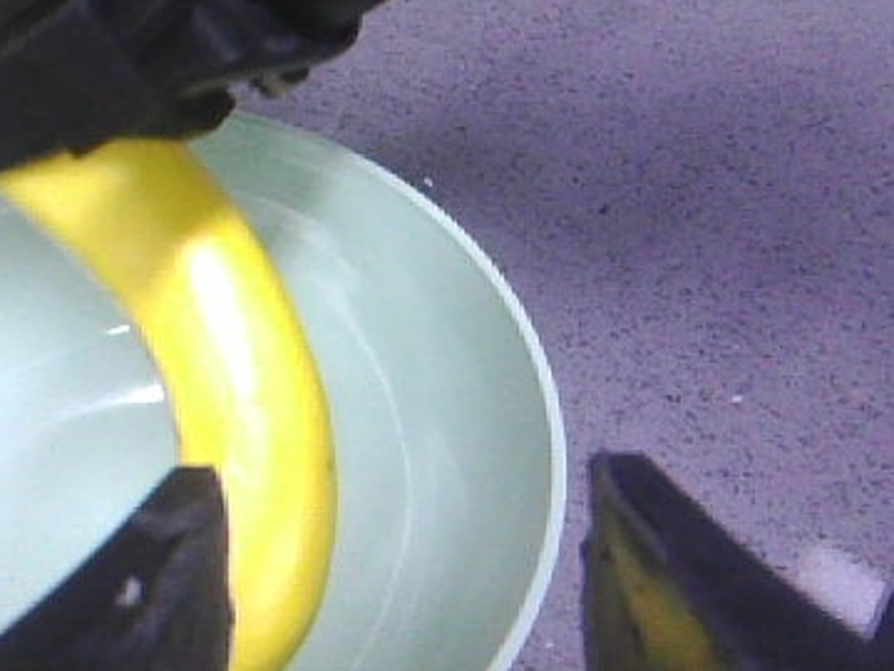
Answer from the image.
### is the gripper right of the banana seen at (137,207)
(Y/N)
Y

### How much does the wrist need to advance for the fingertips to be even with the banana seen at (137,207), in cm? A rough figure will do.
approx. 17 cm

